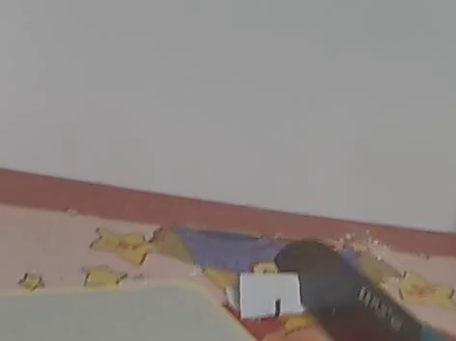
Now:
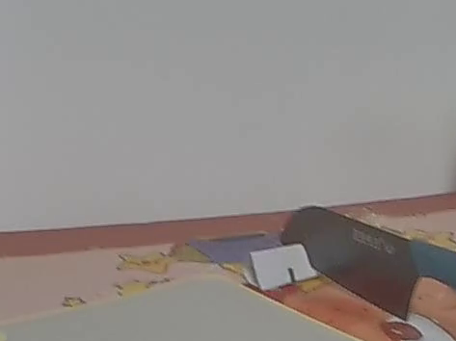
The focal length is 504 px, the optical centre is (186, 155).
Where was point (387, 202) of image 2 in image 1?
[391, 229]
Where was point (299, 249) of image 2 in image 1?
[292, 280]
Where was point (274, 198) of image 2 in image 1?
[272, 195]
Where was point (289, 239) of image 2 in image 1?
[285, 265]
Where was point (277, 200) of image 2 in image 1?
[276, 198]
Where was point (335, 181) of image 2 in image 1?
[343, 194]
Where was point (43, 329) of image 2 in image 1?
out of view
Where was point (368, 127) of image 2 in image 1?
[393, 147]
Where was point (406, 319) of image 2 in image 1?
out of view
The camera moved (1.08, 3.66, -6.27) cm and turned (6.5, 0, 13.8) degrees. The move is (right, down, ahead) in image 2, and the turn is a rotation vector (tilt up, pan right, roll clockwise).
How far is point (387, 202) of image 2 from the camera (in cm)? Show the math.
In image 1: (391, 229)
Lens distortion: too large to triangulate
Depth: about 72.2 cm
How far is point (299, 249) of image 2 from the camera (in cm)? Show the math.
In image 1: (292, 280)
Lens distortion: small
Without the rotation = (292, 280) rotated by (-6.5, 0, -13.8) degrees = (330, 312)
Parallax in y = 312 - 249 = 63 px
Pixels from centre = 312 - 155 = 157 px
Depth = (focal length * move down - pixels from centre * move ahead) / parallax = (504 * 3.66 - 157 * (-6.27)) / 63 = (1844.64 - (-984.39)) / 63 = 2829.03 / 63 = 44.9 cm
